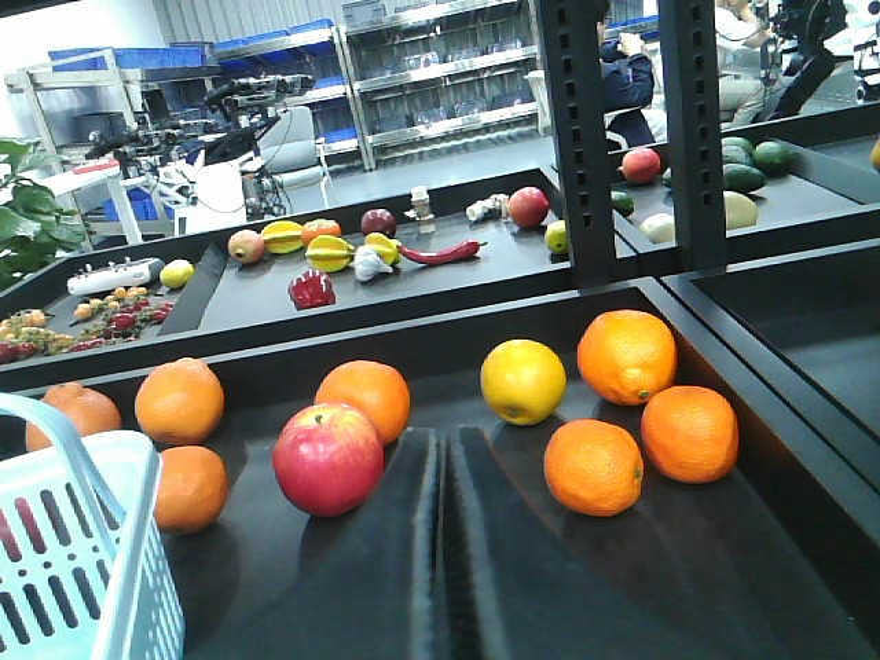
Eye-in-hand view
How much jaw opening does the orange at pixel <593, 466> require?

roughly 7.5 cm

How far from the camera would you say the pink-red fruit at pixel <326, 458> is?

roughly 57.5 cm

